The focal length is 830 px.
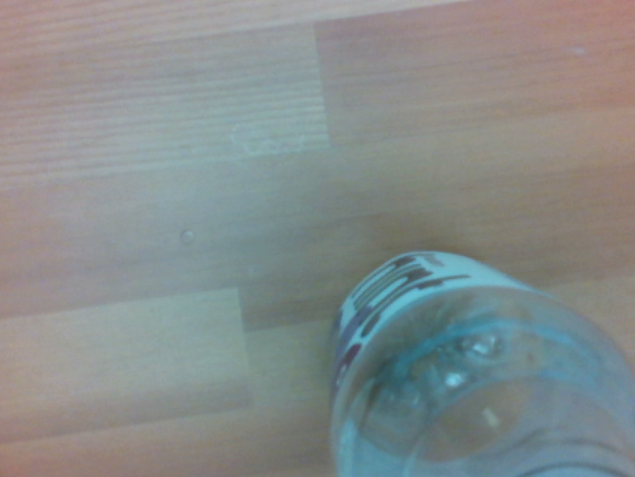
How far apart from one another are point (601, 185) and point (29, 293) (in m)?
0.204

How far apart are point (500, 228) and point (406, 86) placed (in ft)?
0.197

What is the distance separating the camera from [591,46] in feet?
0.964

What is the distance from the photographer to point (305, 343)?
0.298 m

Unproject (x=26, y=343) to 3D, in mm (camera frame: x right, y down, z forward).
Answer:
(-102, 37, 296)

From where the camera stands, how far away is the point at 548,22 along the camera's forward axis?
0.962 feet

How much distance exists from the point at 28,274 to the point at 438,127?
0.500ft

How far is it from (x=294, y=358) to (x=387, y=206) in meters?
0.064

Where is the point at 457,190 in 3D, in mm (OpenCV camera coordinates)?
(50, -17, 296)

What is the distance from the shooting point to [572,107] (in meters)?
0.295

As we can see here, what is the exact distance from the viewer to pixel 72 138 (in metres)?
0.292

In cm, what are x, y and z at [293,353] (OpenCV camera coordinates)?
(-0.9, 4.1, 29.8)

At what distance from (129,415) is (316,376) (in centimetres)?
6.8

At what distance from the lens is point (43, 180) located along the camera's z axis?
0.960 ft

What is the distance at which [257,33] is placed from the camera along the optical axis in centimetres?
29.1

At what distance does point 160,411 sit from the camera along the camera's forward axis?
11.72 inches

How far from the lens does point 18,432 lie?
29.7 cm

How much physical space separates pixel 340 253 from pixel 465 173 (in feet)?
0.173
